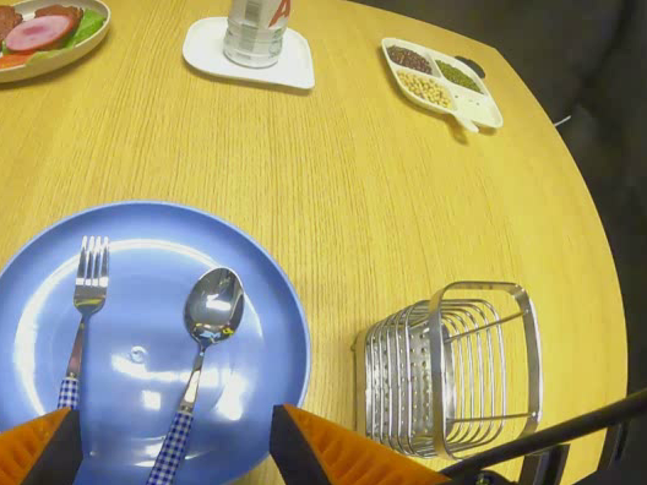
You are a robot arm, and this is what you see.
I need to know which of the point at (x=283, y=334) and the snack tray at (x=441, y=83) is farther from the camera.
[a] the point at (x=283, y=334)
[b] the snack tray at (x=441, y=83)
b
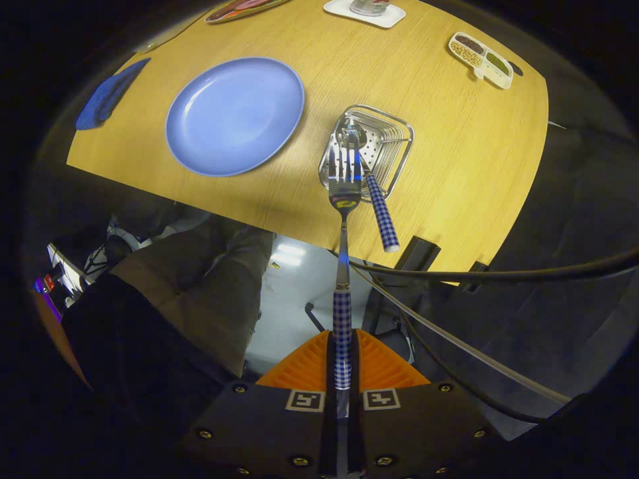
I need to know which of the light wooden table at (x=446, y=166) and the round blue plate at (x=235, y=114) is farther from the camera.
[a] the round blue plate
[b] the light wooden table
b
